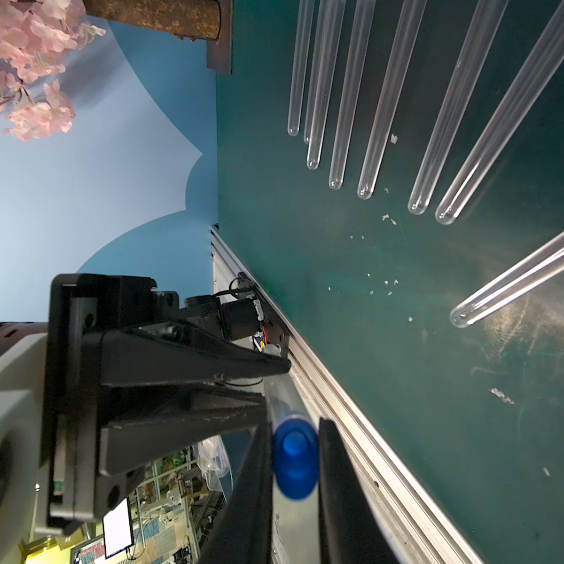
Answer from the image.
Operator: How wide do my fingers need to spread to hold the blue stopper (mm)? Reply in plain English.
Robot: The breadth of the blue stopper is about 12 millimeters.
